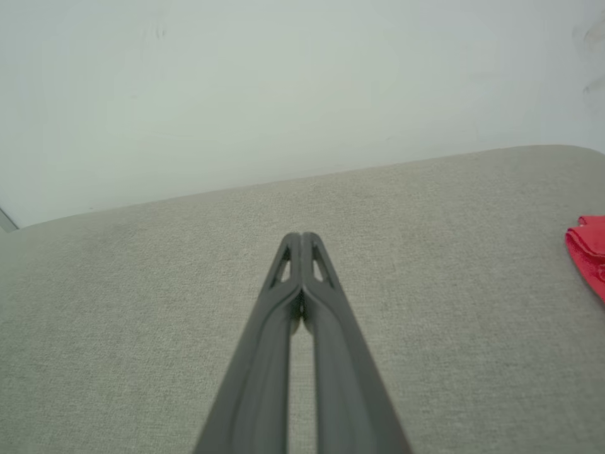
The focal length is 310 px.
> What is the distance between the camera and pixel (46, 102), in cm? Number only.
64.4
> How far is pixel (31, 355) from where the picture was taken, in cm? Number only.
29.4
> Pixel (169, 282) and pixel (145, 50): which is further from the camera?
pixel (145, 50)
